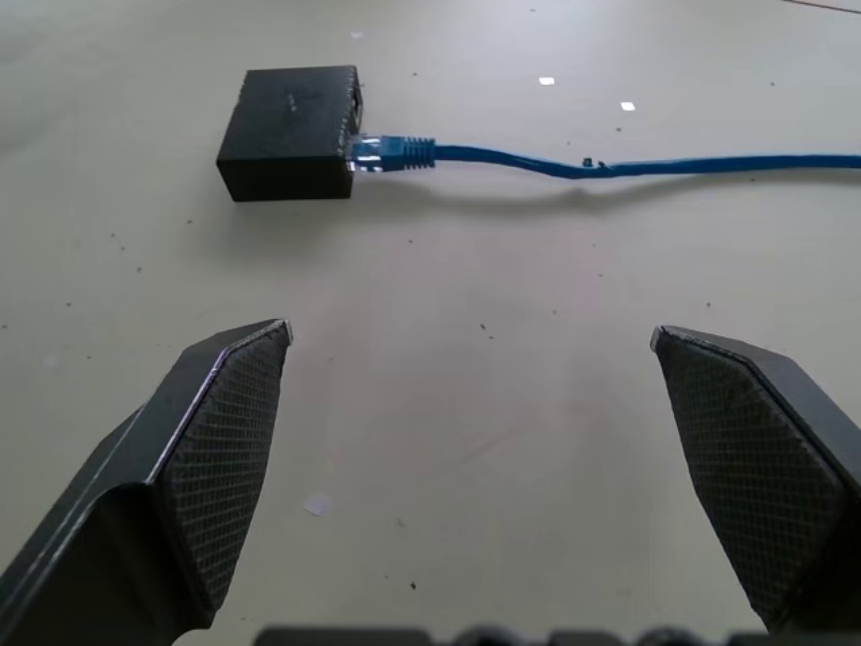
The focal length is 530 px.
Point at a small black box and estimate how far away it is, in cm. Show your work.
Pixel: (293, 121)
Edge pixels: (225, 135), (358, 131)
Span in the image = sqrt((358 - 225)**2 + (135 - 131)**2) = 133 px
Physical span ~ 4.9 cm
Depth = focal length * physical span / span in the image = 530 * 4.9 / 133 = 19.5 cm
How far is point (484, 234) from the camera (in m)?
0.18
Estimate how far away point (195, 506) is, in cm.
6.4
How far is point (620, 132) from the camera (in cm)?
20.2
